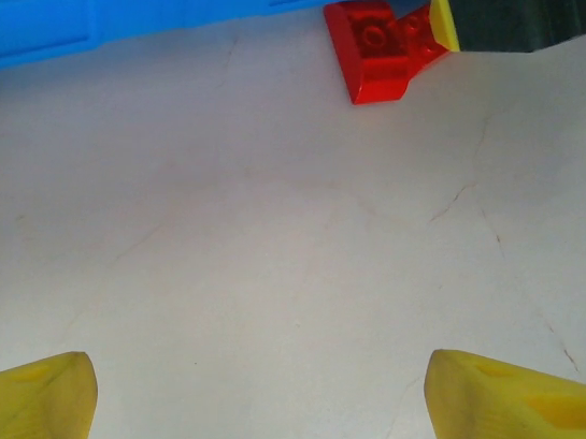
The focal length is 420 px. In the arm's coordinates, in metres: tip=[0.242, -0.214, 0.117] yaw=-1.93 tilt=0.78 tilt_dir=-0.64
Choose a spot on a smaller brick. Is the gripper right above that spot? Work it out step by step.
Smaller brick: pixel (373, 50)
Where the gripper would land: (199, 359)
Offset right in the picture ~ 0.085 m
Offset up in the picture ~ 0.157 m
Picture right, in the arm's axes = (cos(yaw), sin(yaw)) = (cos(-1.93), sin(-1.93)) = (-0.352, -0.936)
Picture up, in the arm's axes = (-sin(yaw), cos(yaw)) = (0.936, -0.352)
Move = offset right * picture right + offset up * picture up = 0.085 * (-0.352, -0.936) + 0.157 * (0.936, -0.352) = (0.117, -0.135) m
Target = tip + move = (0.242, -0.214) + (0.117, -0.135) = (0.359, -0.349) m
Length of the move = sqrt(0.117**2 + (-0.135)**2) = 0.179 m
Lined up (within 0.02 m)? 0.179 >= 0.02, so no
